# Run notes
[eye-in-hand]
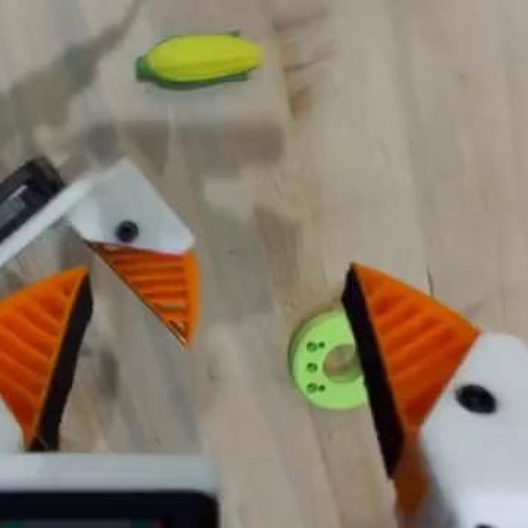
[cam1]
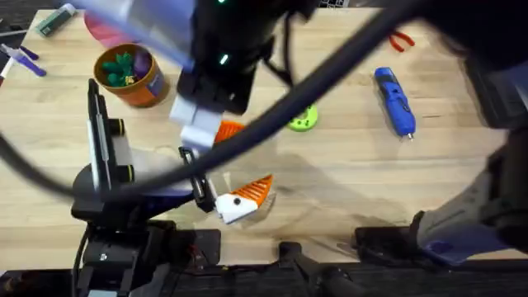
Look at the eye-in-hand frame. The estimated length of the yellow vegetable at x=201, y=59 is 90 millimeters.
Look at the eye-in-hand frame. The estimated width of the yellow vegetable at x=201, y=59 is 34 millimeters.
